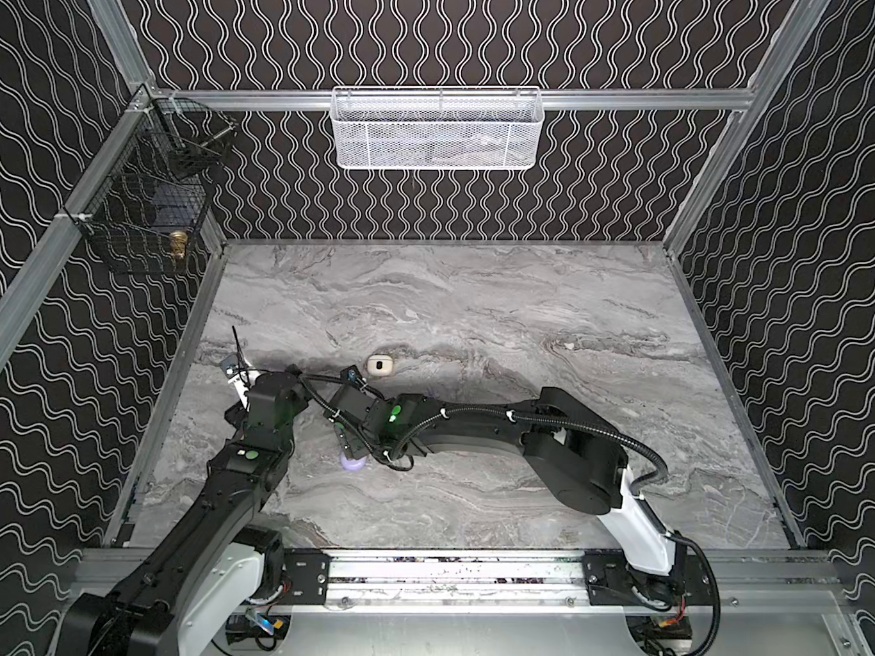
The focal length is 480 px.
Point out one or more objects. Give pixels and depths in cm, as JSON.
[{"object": "aluminium base rail", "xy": [355, 580], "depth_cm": 77.3}, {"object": "white wire mesh basket", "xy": [476, 133], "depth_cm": 96.7}, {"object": "black wire basket", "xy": [145, 200], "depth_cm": 95.2}]
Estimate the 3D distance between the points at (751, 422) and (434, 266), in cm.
75.1
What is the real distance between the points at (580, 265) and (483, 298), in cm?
26.7
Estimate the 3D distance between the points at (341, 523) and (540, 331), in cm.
56.6
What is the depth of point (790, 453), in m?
0.87
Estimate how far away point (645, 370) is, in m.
1.00
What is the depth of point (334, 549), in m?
0.79
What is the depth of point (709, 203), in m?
1.12
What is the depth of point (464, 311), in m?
1.10
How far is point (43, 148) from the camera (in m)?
0.69
